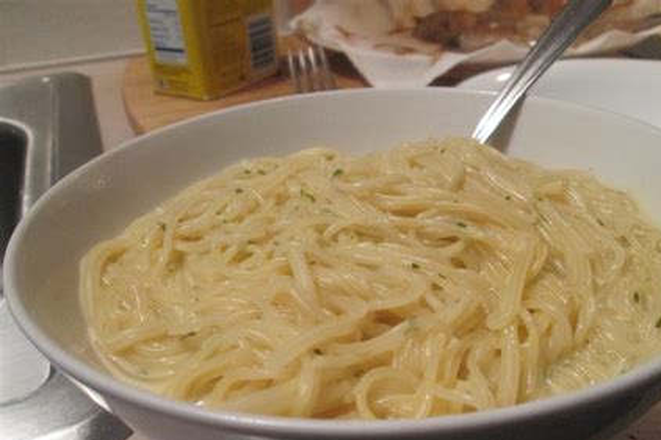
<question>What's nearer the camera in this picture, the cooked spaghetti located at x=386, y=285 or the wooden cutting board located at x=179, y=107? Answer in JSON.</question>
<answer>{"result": "cooked spaghetti"}</answer>
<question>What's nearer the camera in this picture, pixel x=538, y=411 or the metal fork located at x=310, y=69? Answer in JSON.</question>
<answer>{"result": "pixel x=538, y=411"}</answer>
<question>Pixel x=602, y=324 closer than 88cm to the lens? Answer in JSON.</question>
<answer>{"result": true}</answer>
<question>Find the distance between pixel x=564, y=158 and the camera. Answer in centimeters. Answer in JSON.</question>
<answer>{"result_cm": 46.4}</answer>
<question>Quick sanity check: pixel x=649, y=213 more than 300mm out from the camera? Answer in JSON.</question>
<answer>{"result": true}</answer>
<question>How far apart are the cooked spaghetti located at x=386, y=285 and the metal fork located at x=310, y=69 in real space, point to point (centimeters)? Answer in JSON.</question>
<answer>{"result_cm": 27.2}</answer>
